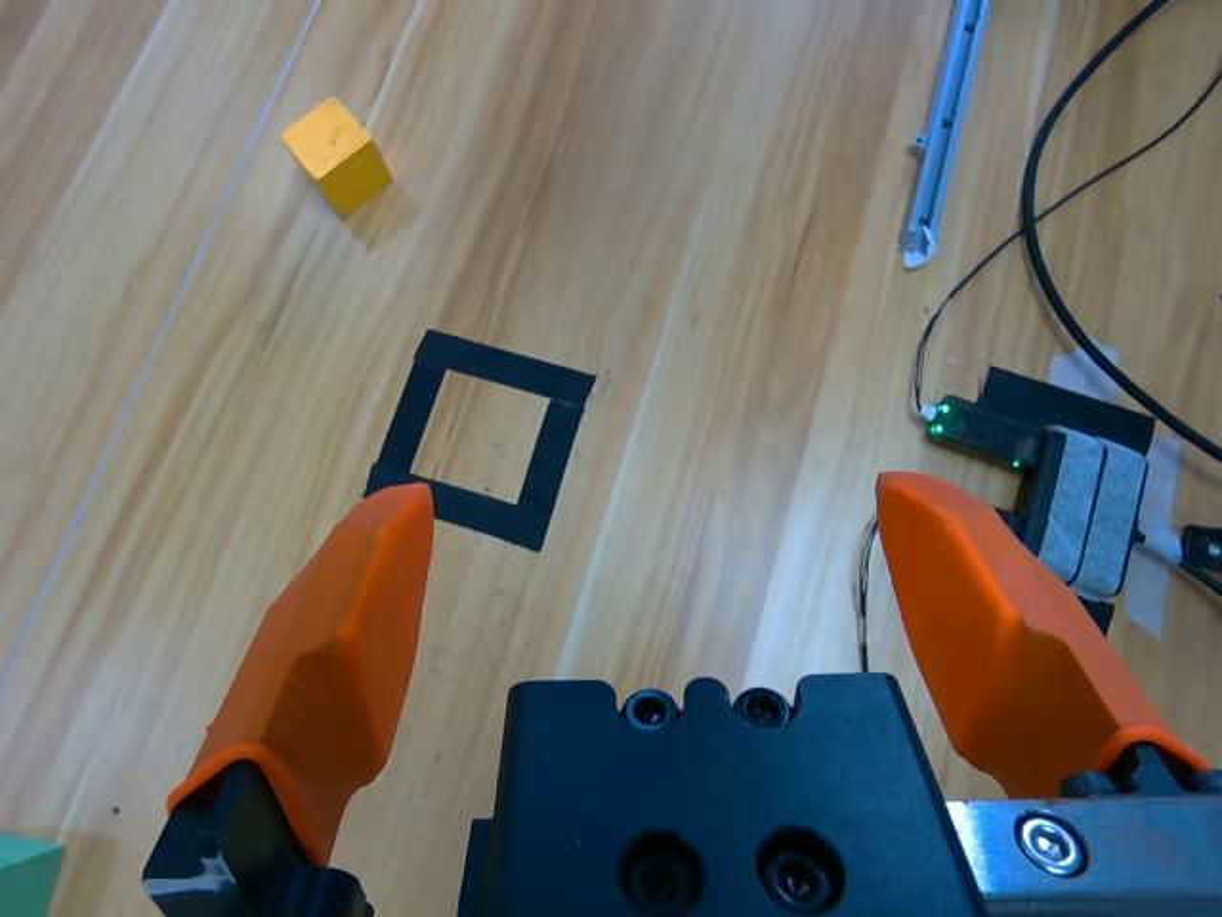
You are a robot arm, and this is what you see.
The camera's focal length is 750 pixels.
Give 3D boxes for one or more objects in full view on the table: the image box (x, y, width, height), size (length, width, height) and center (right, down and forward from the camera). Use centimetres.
yellow cube: [283, 97, 110, 119]; [4.6, 4.0, 3.9]; [-15.7, -17.2, 43.8] cm

